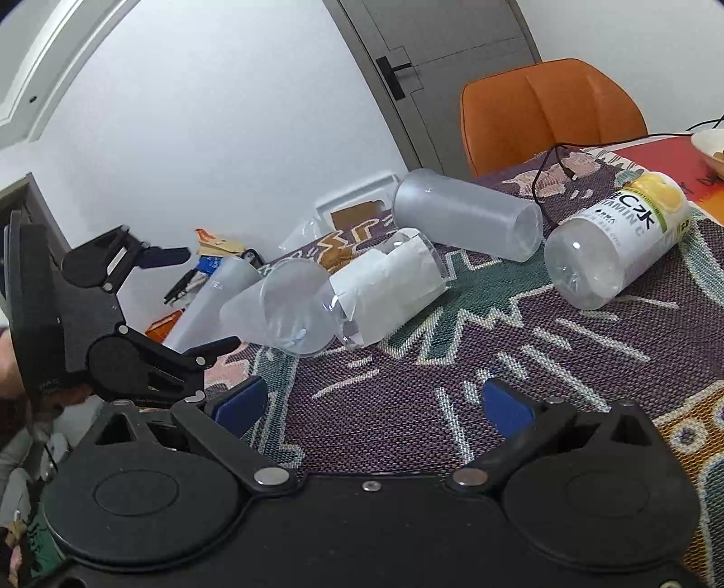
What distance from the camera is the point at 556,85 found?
1.934 ft

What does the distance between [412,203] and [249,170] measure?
5.290ft

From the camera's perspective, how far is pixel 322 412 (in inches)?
9.65

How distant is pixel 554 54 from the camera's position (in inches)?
41.39

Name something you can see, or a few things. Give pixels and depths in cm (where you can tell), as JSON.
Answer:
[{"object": "black cable", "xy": [569, 173]}, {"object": "orange chair", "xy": [548, 113], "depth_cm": 62.6}, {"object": "yellow label", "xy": [620, 240], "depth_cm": 16.5}]

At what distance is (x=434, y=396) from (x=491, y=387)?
0.10 m

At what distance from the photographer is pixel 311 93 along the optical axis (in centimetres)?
143.0

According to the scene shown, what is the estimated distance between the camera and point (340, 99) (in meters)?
1.44

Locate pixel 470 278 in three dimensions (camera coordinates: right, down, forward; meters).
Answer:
(0.090, -0.020, 0.297)

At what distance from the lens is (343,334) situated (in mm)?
268

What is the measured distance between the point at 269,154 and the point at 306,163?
0.683ft

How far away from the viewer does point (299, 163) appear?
5.378 ft

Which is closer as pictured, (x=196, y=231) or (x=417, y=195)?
(x=417, y=195)

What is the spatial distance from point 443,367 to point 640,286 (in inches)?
6.47

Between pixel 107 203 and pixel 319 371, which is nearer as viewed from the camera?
pixel 319 371

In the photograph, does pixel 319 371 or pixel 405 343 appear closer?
pixel 405 343

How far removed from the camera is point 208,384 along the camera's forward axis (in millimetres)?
346

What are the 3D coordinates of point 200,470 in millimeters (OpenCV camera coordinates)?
(-33, 33, 54)
